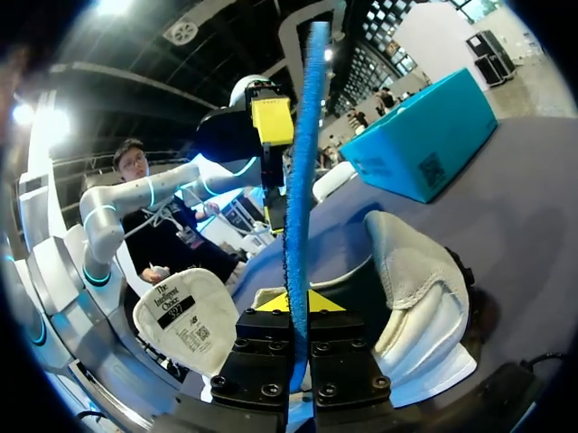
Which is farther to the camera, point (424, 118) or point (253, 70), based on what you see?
point (253, 70)

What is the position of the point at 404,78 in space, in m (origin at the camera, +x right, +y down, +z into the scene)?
(3.562, -5.003, 4.464)

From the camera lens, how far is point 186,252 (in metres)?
0.796

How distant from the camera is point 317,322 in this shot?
75 mm

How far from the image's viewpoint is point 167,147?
4.927 meters

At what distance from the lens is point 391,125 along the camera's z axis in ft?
0.731

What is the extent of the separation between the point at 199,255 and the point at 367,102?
6.926 meters

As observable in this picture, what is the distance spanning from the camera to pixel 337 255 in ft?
1.149

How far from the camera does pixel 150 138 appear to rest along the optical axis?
396.7 centimetres

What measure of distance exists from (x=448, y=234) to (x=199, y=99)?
6.450 m

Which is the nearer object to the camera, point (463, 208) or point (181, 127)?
point (463, 208)

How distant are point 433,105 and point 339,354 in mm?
338

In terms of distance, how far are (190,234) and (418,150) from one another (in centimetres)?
99.6

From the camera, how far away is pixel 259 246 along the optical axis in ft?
15.404

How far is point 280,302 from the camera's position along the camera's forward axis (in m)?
0.096

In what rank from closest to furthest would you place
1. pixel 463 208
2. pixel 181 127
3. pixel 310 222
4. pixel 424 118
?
1. pixel 463 208
2. pixel 424 118
3. pixel 310 222
4. pixel 181 127

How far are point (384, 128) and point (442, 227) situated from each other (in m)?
0.156

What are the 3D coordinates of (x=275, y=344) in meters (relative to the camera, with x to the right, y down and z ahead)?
(-0.010, 0.049, 0.064)

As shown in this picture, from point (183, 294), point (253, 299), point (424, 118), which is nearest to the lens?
point (183, 294)

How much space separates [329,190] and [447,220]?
147.8 cm

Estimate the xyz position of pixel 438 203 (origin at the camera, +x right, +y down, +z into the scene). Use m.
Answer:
(0.205, -0.027, 0.231)

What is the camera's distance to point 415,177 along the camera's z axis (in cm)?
24.4

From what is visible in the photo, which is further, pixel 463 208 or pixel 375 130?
pixel 375 130
